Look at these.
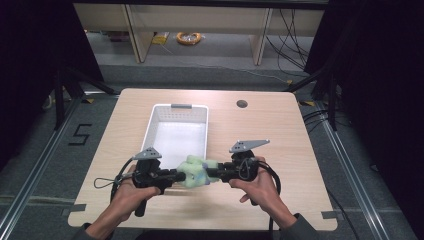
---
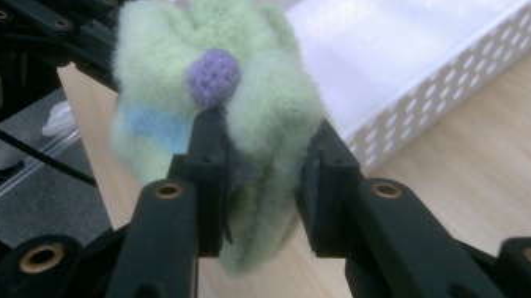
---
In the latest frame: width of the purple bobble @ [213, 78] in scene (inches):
0.6
